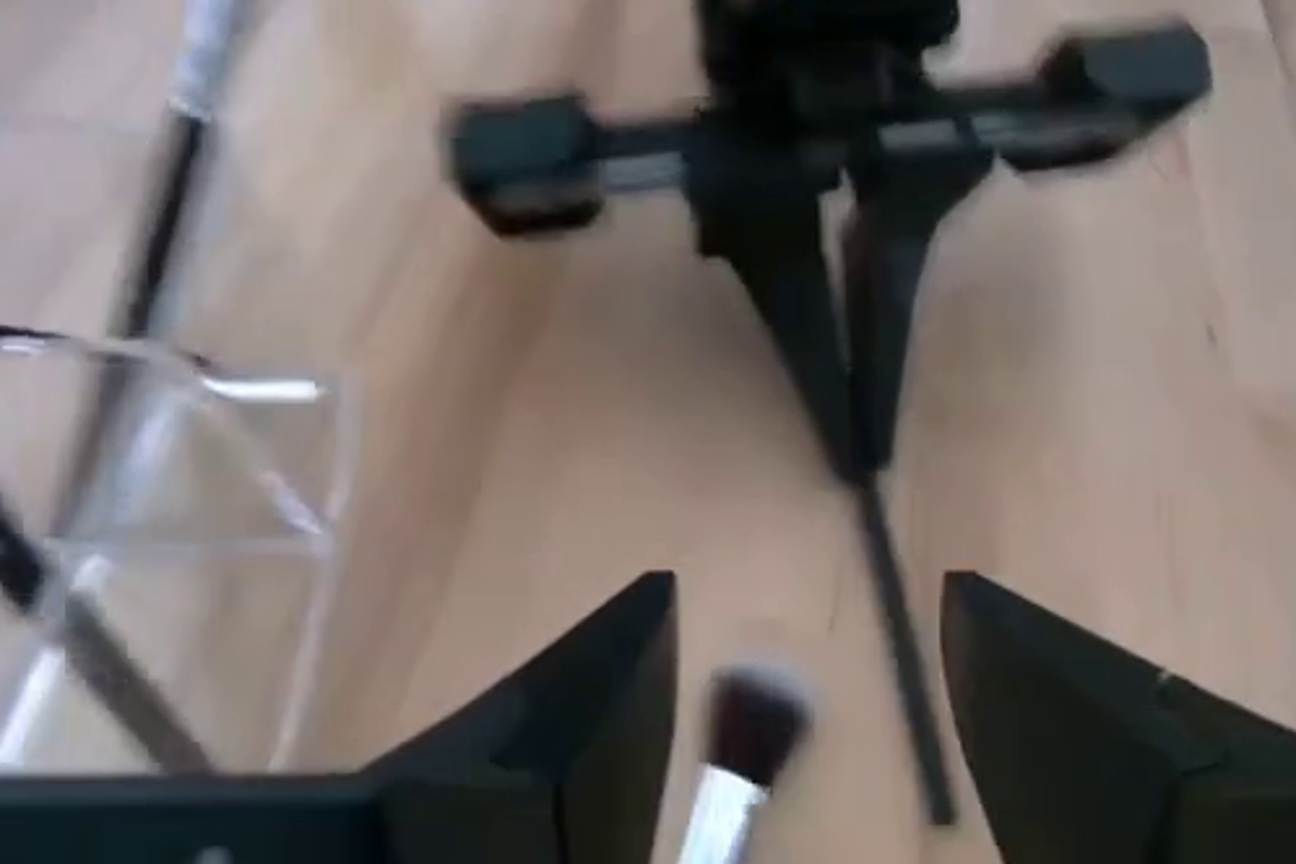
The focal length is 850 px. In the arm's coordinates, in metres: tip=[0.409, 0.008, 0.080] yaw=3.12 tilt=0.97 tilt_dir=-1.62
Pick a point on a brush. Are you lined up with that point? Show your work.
Brush: at (758, 698)
Spot straight below the gripper: (775, 780)
Error right in the image ~ -0.003 m
Error up in the image ~ 0.016 m
Image right, in the arm's axes = (cos(yaw), sin(yaw)) = (cos(3.12), sin(3.12)) = (-1.000, 0.022)
Image up, in the arm's axes = (-sin(yaw), cos(yaw)) = (-0.022, -1.000)
Move = error right * image right + error up * image up = -0.003 * (-1.000, 0.022) + 0.016 * (-0.022, -1.000) = (0.003, -0.016) m
Target = tip + move = (0.409, 0.008) + (0.003, -0.016) = (0.412, -0.008) m
Length of the move = sqrt(0.003**2 + (-0.016)**2) = 0.016 m
Lined up (within 0.02 m)? 0.016 < 0.02, so yes
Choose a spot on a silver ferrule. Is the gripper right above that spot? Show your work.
Silver ferrule: at (727, 797)
Spot straight below the gripper: (775, 780)
Error right in the image ~ -0.010 m
Error up in the image ~ -0.004 m
Image right, in the arm's axes = (cos(yaw), sin(yaw)) = (cos(3.12), sin(3.12)) = (-1.000, 0.022)
Image up, in the arm's axes = (-sin(yaw), cos(yaw)) = (-0.022, -1.000)
Move = error right * image right + error up * image up = -0.010 * (-1.000, 0.022) + (-0.004) * (-0.022, -1.000) = (0.010, 0.004) m
Target = tip + move = (0.409, 0.008) + (0.010, 0.004) = (0.419, 0.012) m
Length of the move = sqrt(0.010**2 + 0.004**2) = 0.011 m
Lined up (within 0.02 m)? 0.011 < 0.02, so yes
